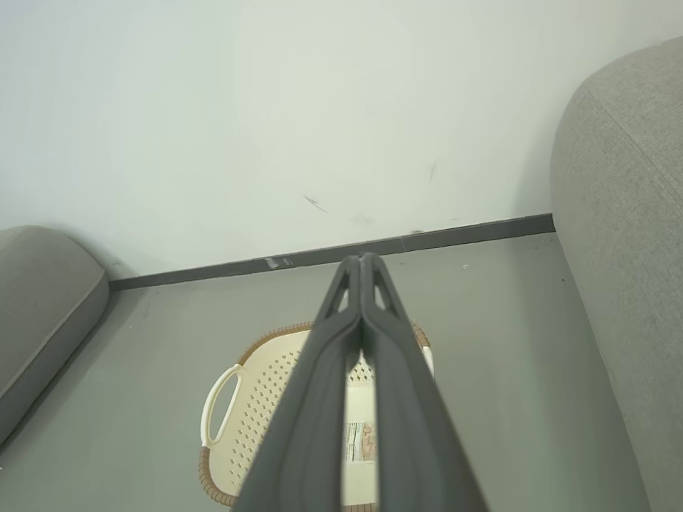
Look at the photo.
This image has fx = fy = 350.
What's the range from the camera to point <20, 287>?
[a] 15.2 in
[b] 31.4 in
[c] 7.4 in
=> [b] 31.4 in
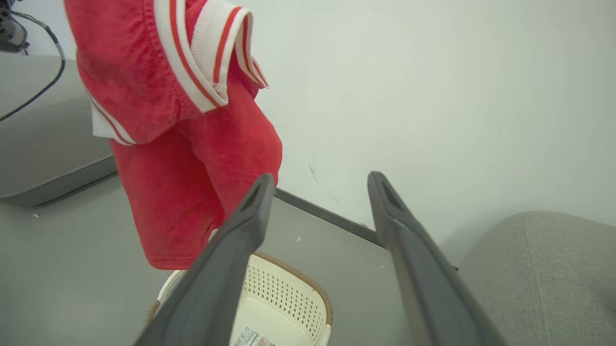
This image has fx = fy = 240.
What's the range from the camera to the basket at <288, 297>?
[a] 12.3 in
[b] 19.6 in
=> [b] 19.6 in
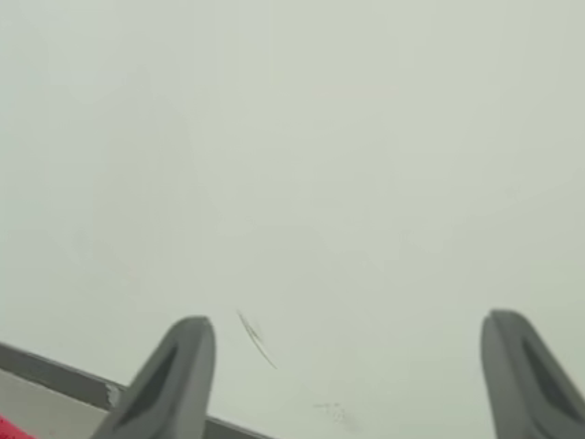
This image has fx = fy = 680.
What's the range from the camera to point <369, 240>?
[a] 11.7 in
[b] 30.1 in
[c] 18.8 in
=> [c] 18.8 in
